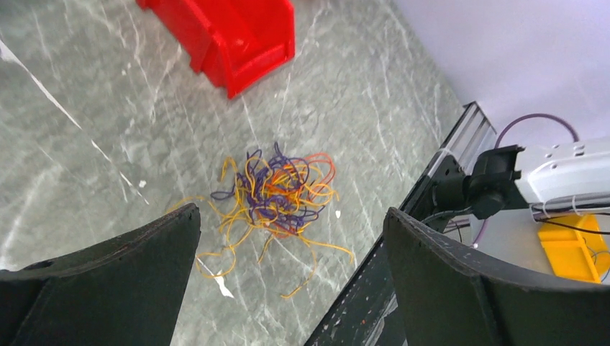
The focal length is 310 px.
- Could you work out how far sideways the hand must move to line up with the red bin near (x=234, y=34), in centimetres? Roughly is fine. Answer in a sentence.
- Relative to the jaws, the side-to-side position of the red bin near (x=234, y=34) is 9 cm left.
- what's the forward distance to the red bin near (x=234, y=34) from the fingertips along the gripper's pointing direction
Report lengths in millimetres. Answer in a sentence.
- Along the gripper's pointing direction, the red bin near (x=234, y=34) lies ahead of the fingertips by 319 mm.
